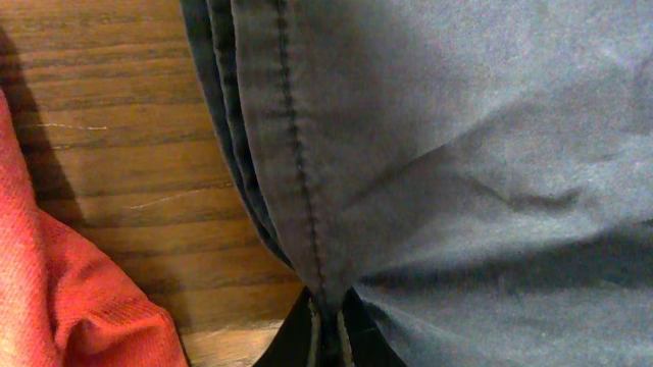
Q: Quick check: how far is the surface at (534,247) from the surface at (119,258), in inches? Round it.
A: I'd say 5 in.
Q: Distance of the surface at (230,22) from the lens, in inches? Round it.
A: It's 3 in away.
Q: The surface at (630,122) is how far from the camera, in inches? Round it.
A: Around 4 in.
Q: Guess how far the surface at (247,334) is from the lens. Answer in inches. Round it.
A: That's 4 in.
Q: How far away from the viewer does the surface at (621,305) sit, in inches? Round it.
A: Maybe 4 in.
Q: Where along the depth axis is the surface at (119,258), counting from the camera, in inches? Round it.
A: 3 in.
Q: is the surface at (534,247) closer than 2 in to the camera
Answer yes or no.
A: No
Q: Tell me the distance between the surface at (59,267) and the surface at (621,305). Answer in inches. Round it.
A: approx 7 in
